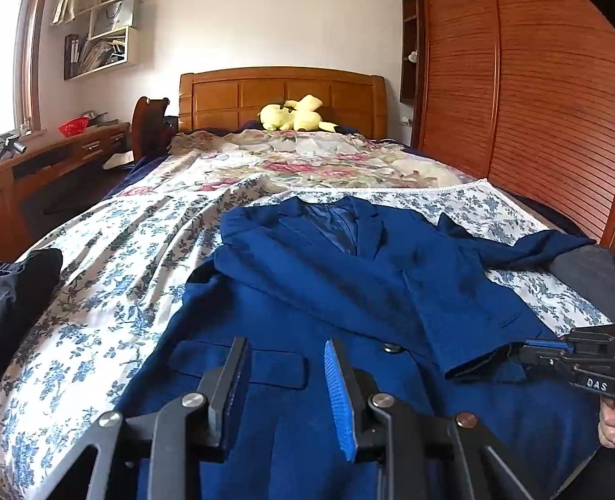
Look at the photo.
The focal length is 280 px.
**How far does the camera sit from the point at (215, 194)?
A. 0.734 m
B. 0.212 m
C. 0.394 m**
A

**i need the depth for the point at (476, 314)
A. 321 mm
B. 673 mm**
A

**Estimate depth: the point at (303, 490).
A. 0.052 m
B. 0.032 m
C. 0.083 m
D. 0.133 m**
D

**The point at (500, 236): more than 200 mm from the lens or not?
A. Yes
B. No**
A

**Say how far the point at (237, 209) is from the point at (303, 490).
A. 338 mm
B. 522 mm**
B

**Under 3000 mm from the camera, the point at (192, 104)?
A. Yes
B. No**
A

